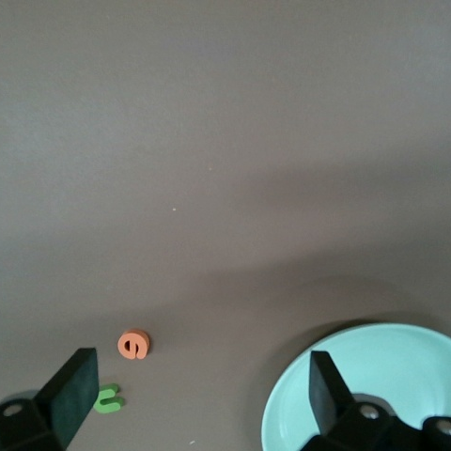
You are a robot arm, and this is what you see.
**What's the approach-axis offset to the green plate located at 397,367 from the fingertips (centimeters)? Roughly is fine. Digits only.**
14

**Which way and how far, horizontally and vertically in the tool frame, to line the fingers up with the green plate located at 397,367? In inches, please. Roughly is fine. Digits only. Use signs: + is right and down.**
6, 3

